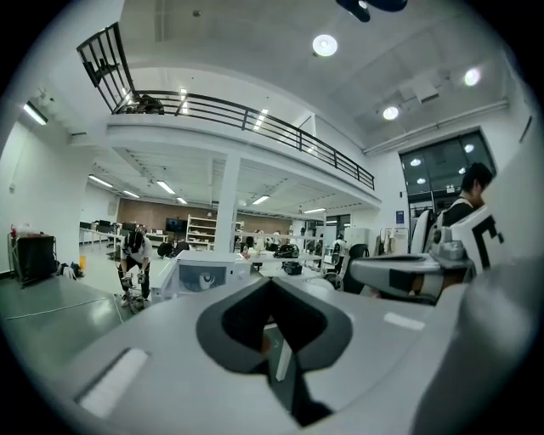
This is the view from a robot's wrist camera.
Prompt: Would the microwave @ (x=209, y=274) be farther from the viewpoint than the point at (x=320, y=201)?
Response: No.

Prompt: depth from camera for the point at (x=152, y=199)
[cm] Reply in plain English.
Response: The range from the camera to the point at (x=152, y=199) is 459.2 centimetres.

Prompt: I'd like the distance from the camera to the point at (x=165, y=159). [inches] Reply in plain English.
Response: From the lens, the point at (x=165, y=159) is about 86.1 inches away.

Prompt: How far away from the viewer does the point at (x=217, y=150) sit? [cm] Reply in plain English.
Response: Relative to the camera, the point at (x=217, y=150) sits at a depth of 167.9 centimetres.

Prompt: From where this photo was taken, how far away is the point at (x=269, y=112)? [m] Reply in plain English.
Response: Relative to the camera, the point at (x=269, y=112) sits at a depth of 3.811 metres.

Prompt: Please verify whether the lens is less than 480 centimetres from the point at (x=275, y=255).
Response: Yes.

